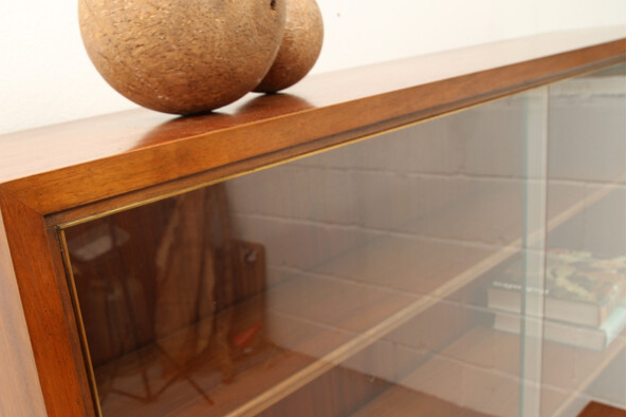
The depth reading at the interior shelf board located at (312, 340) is 33 inches.
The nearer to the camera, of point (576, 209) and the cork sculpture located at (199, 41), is the cork sculpture located at (199, 41).
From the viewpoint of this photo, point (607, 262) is 44 inches away.
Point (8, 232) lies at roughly 23 inches from the camera.
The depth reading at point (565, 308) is 43 inches.
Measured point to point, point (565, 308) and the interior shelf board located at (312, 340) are 15 inches apart.
